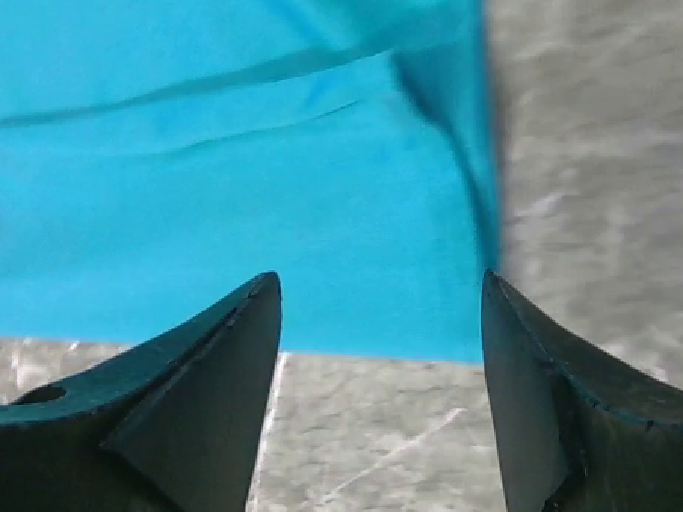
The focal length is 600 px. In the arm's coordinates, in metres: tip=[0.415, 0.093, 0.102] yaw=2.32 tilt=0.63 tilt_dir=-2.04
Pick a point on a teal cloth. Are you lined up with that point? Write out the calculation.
Teal cloth: pixel (194, 73)
Where the gripper would land, going straight down: (444, 198)
Error right in the image ≈ -0.104 m
Error up in the image ≈ 0.047 m
Image right, in the arm's axes = (cos(yaw), sin(yaw)) = (cos(2.32), sin(2.32)) = (-0.681, 0.732)
Image up, in the arm's axes = (-sin(yaw), cos(yaw)) = (-0.732, -0.681)
Move = error right * image right + error up * image up = -0.104 * (-0.681, 0.732) + 0.047 * (-0.732, -0.681) = (0.036, -0.108) m
Goal = tip + move = (0.415, 0.093) + (0.036, -0.108) = (0.451, -0.015) m
Distance to move = sqrt(0.036^2 + (-0.108)^2) = 0.114 m
Lined up (within 0.02 m)? 0.114 >= 0.02, so no
